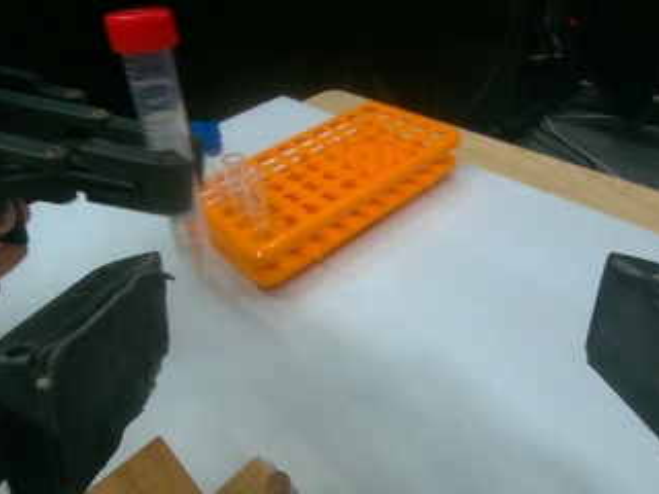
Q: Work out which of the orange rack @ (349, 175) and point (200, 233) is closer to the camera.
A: point (200, 233)
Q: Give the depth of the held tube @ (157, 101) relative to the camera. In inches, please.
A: 6.1 inches
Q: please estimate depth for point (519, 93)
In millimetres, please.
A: 1584 millimetres
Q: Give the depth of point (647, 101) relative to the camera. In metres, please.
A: 1.408 metres
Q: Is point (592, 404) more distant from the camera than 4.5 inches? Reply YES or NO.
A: YES
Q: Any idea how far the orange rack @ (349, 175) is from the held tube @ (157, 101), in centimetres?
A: 23.5 centimetres
